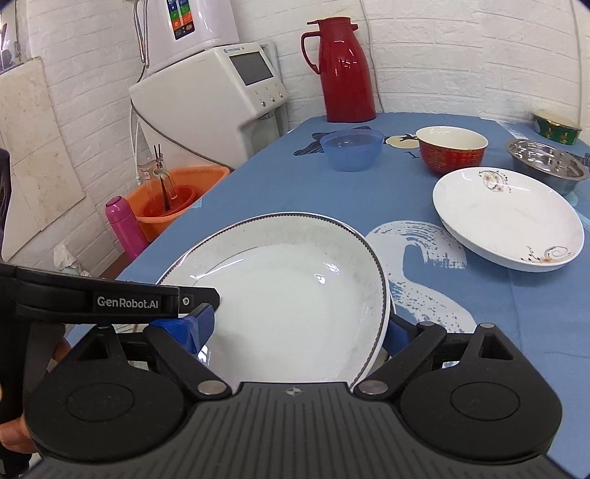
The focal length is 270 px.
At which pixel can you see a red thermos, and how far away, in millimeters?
(347, 70), 585 millimeters

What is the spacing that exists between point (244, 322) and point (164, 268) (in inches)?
7.28

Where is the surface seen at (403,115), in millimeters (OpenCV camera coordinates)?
(297, -342, 653)

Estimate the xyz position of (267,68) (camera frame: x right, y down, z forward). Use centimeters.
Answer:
(-8.0, -50.5, 69.2)

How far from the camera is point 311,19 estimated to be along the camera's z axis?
60.3 cm

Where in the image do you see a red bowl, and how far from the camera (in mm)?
[452,151], 287 mm

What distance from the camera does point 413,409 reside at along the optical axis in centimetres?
4.6

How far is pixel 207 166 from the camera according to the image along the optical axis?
77.7 centimetres

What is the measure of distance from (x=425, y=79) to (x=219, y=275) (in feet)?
2.452

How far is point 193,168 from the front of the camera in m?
0.786

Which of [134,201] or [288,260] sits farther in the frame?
[134,201]

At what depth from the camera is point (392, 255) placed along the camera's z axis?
0.240m

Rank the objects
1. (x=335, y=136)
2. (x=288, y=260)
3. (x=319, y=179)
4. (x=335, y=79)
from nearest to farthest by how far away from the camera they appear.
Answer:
(x=288, y=260) < (x=319, y=179) < (x=335, y=136) < (x=335, y=79)

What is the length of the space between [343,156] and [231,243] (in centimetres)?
25.1

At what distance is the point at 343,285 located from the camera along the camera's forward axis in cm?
15.2

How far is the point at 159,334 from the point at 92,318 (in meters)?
0.034

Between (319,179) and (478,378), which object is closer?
(478,378)

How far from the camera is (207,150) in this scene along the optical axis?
742 millimetres

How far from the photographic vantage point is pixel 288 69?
728 mm

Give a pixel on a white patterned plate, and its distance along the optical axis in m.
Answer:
(505, 221), 0.234 m
